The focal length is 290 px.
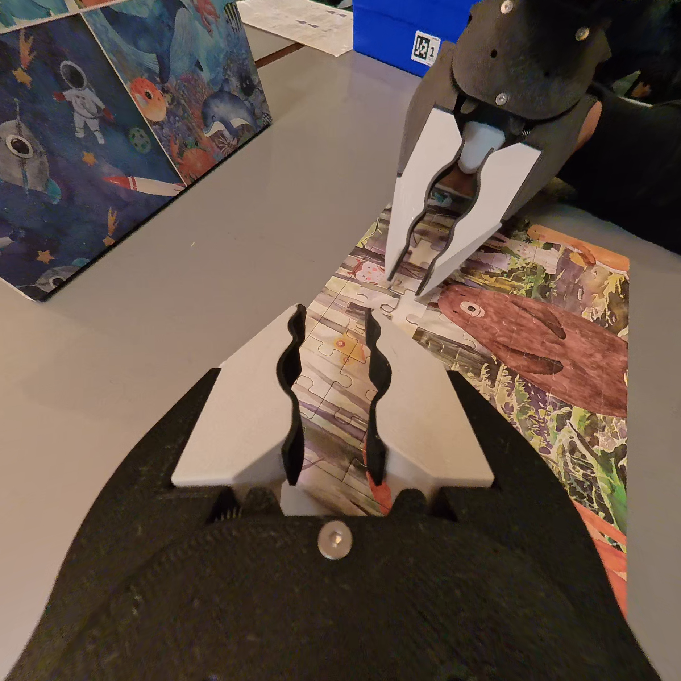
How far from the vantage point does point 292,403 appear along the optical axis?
0.268ft

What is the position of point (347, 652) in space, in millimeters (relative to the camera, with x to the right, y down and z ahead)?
(1, 42, 39)

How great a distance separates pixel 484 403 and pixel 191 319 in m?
0.19

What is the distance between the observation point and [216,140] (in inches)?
11.16

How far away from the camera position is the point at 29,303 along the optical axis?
0.20 metres

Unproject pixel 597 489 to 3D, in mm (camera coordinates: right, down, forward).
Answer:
(142, 82, 162)

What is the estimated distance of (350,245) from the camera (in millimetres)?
247

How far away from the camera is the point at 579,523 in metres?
0.06

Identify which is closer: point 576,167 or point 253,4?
point 576,167

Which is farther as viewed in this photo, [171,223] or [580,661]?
[171,223]

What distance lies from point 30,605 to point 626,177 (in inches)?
18.53

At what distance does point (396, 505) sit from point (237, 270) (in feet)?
0.69

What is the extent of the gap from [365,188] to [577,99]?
172 millimetres

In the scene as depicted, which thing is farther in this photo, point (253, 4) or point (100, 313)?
point (253, 4)

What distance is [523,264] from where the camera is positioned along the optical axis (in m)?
0.25

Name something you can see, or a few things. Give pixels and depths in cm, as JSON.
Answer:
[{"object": "table", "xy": [181, 332], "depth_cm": 19.4}]

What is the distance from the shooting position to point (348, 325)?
0.21 m

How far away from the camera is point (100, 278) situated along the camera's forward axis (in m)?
0.21
